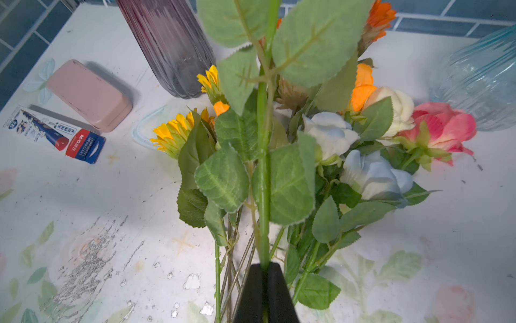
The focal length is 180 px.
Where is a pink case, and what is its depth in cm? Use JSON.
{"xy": [92, 97], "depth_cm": 30.5}
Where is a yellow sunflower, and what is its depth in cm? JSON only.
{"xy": [172, 132], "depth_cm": 22.1}
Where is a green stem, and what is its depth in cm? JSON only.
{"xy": [278, 237], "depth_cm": 23.5}
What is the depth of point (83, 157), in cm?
29.5
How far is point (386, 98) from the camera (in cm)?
22.2
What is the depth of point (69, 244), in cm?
26.2
